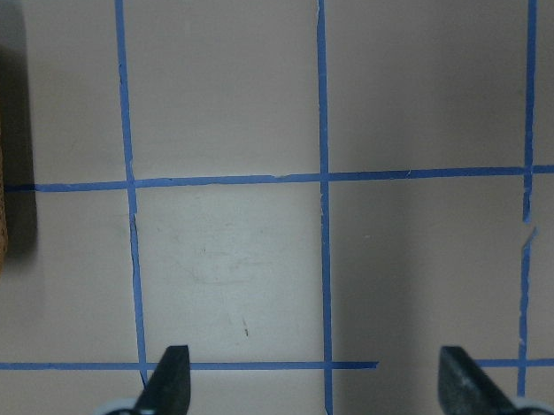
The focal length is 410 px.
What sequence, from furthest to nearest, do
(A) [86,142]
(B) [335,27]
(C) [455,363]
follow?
(A) [86,142] → (B) [335,27] → (C) [455,363]

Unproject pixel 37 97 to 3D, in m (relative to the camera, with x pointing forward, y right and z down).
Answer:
(0.504, -0.294, -0.135)

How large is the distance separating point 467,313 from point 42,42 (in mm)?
617

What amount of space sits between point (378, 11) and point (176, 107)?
0.859 feet

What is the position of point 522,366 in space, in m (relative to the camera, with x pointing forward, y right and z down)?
(0.505, 0.306, 0.198)

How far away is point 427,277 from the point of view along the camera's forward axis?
500 mm

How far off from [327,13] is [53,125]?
359 millimetres

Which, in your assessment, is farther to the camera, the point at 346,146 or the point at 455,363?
the point at 346,146

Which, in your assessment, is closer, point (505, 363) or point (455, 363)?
point (455, 363)

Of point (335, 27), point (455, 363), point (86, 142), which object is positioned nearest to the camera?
point (455, 363)

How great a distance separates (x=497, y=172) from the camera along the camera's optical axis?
0.482m

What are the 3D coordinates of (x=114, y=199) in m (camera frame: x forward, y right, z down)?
(0.513, -0.203, -0.010)

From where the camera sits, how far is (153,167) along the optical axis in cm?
50.6

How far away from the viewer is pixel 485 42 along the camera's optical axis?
0.467 metres

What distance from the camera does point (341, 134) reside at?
1.601 feet

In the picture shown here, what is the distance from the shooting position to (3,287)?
0.533 m

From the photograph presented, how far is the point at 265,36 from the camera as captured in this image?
0.481 m

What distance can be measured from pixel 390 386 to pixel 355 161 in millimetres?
287

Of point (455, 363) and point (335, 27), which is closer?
point (455, 363)

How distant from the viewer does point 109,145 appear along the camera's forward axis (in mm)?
506

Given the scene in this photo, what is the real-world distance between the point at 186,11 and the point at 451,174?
0.369 meters

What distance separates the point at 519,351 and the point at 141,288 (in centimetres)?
47.9

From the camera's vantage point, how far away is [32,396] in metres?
0.548
